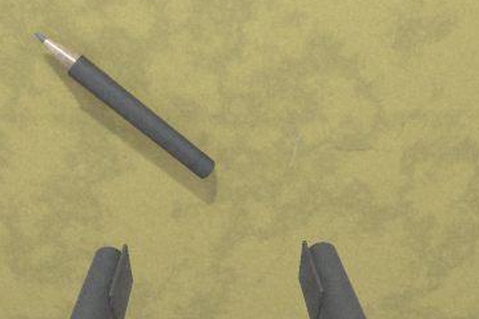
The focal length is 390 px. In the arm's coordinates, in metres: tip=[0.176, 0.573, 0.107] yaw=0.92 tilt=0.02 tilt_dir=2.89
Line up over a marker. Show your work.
Marker: at (129, 108)
Where the gripper would land: (214, 173)
Gap right in the image ≈ -0.048 m
Gap up in the image ≈ 0.049 m
Image right, in the arm's axes = (cos(yaw), sin(yaw)) = (cos(0.92), sin(0.92)) = (0.606, 0.796)
Image up, in the arm's axes = (-sin(yaw), cos(yaw)) = (-0.796, 0.606)
Move = gap right * image right + gap up * image up = -0.048 * (0.606, 0.796) + 0.049 * (-0.796, 0.606) = (-0.068, -0.009) m
Goal = tip + move = (0.176, 0.573) + (-0.068, -0.009) = (0.108, 0.564) m
Length of the move = sqrt((-0.068)^2 + (-0.009)^2) = 0.069 m
Lined up before the move (within 0.02 m)? 0.069 >= 0.02, so no
